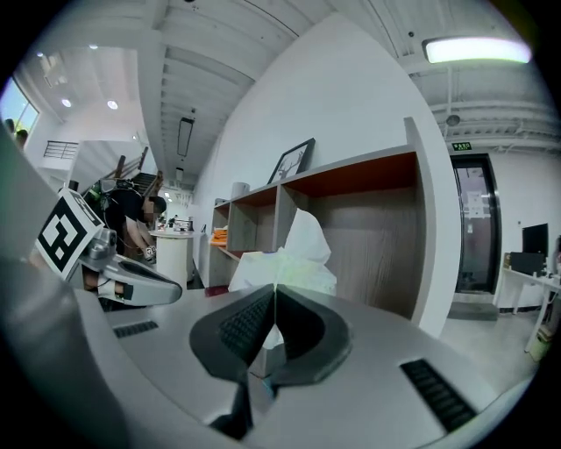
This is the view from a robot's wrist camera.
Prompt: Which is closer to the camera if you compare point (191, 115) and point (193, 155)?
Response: point (191, 115)

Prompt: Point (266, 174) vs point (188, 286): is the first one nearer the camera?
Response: yes

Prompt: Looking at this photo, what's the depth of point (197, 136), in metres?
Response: 2.11

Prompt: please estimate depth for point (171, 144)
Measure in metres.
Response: 2.19

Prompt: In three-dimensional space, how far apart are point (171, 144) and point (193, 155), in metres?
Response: 0.62

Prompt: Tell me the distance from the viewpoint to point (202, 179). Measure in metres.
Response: 2.39

